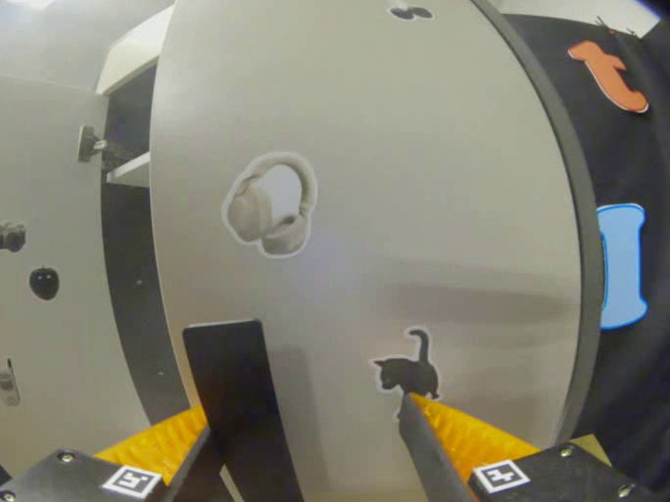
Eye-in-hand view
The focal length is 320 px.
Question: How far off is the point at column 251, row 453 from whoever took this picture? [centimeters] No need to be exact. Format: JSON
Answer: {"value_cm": 11}

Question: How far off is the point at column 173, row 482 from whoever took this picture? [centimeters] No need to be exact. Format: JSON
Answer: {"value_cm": 6}

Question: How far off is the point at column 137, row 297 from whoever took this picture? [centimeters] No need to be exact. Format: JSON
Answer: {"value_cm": 39}

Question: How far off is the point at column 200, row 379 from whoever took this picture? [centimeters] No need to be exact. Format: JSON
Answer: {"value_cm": 11}

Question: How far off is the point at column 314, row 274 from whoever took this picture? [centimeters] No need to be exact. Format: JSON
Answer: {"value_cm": 16}

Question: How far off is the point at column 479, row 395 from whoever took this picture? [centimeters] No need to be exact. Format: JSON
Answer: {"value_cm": 16}

